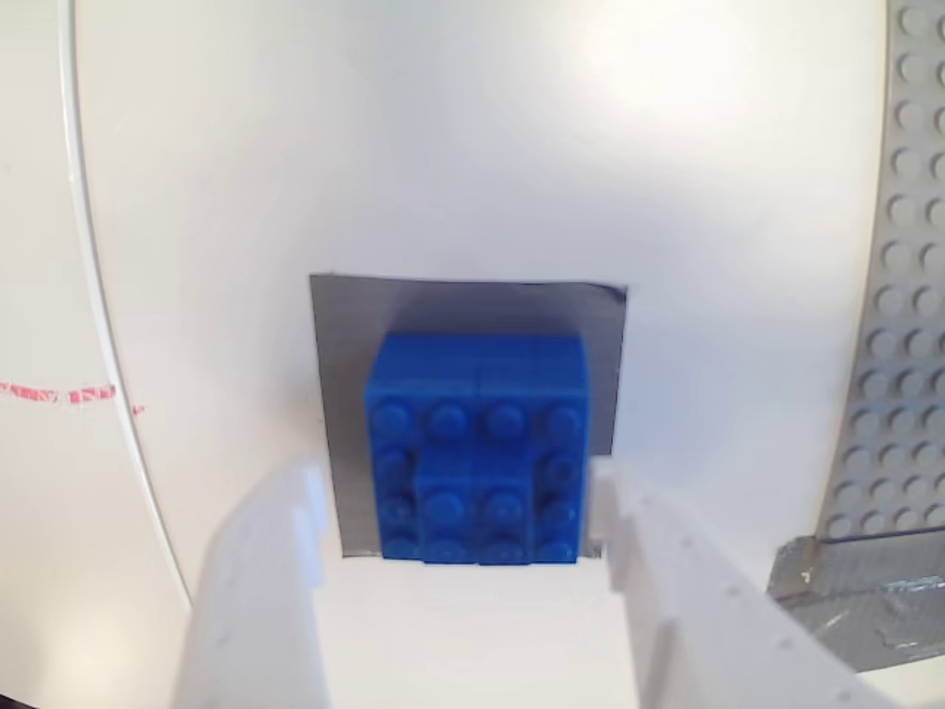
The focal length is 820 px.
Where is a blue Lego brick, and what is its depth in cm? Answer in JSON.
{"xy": [477, 417], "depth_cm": 11.6}
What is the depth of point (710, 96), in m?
0.114
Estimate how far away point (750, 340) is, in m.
0.131
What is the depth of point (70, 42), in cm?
10.9
